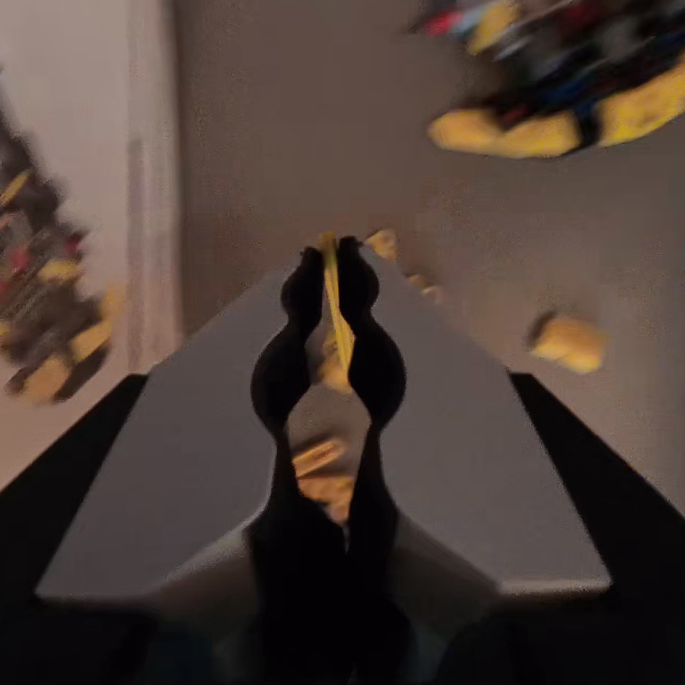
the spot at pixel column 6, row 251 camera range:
8.9in
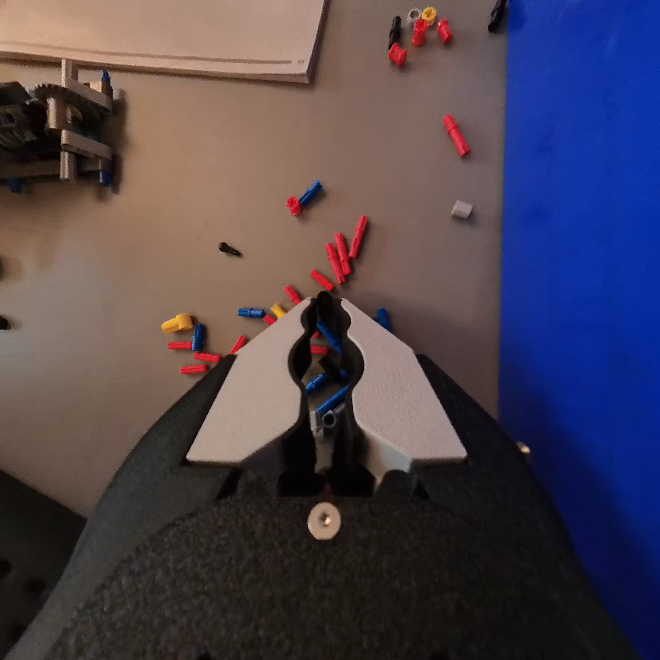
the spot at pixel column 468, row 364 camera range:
5.7in
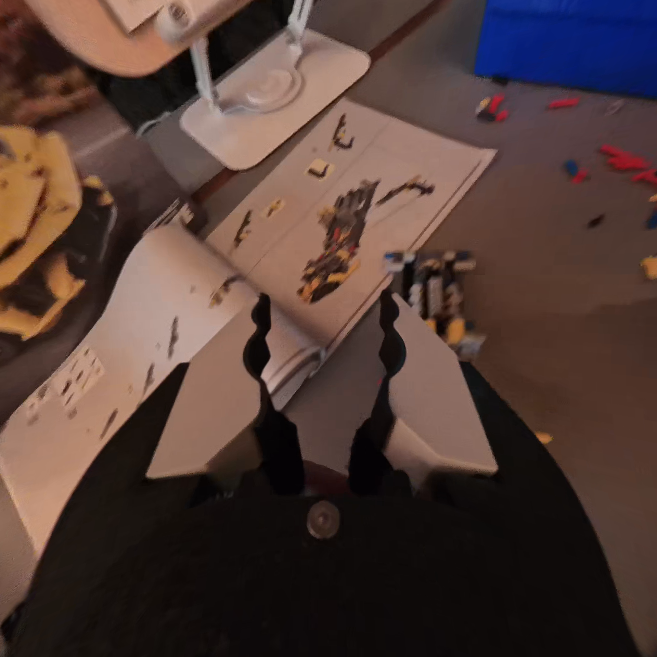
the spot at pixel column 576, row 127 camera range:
10.4in
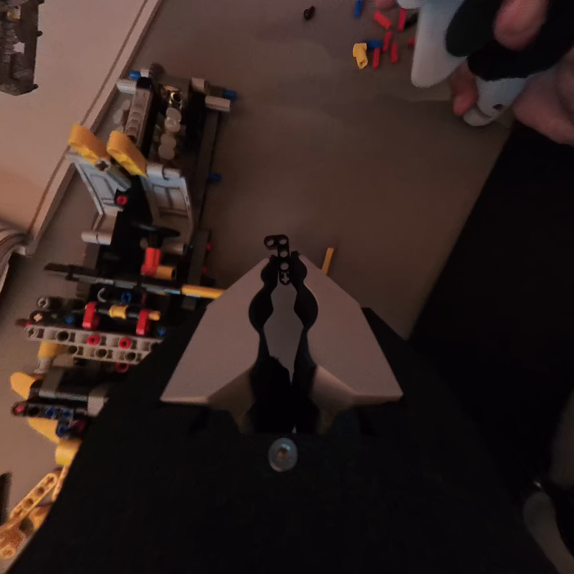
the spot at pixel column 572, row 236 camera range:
6.3in
